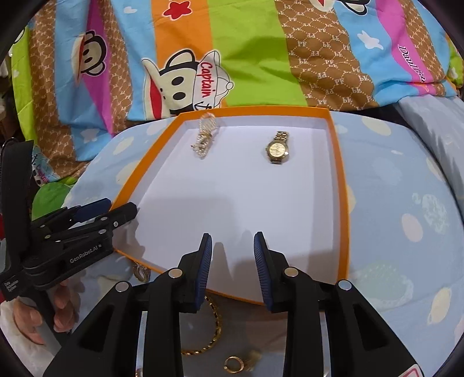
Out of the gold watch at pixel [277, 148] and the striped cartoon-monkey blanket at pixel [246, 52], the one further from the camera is the striped cartoon-monkey blanket.
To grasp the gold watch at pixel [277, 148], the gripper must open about 2.3 centimetres.
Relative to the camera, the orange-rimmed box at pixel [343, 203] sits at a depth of 12.3 centimetres.
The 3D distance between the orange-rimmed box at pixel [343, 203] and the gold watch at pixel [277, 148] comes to 8.9 centimetres.
